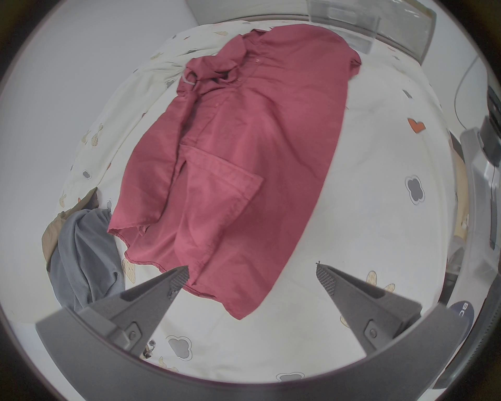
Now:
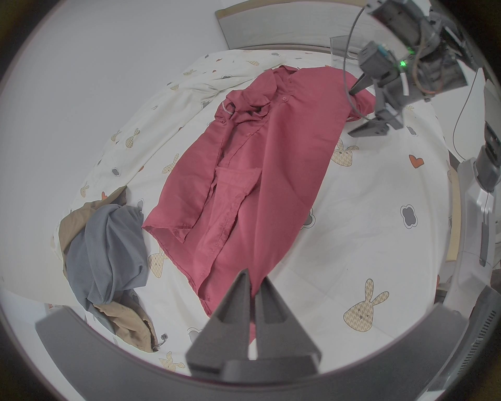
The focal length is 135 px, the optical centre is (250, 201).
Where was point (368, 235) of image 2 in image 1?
[369, 215]
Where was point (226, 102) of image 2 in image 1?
[186, 72]
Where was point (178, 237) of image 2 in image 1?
[142, 235]
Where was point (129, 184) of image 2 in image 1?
[99, 185]
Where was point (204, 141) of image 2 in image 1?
[162, 121]
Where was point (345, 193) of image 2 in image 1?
[336, 163]
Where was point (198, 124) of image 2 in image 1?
[161, 105]
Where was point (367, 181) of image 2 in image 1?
[362, 147]
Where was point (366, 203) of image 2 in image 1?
[363, 174]
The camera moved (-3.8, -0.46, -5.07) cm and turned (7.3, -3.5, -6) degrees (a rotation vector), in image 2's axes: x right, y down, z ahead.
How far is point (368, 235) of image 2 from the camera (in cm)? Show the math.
In image 1: (369, 215)
Lens distortion: too large to triangulate
Estimated depth ≈ 17.2 cm
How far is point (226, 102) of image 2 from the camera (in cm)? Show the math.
In image 1: (186, 72)
Lens distortion: too large to triangulate
Estimated depth ≈ 29.3 cm
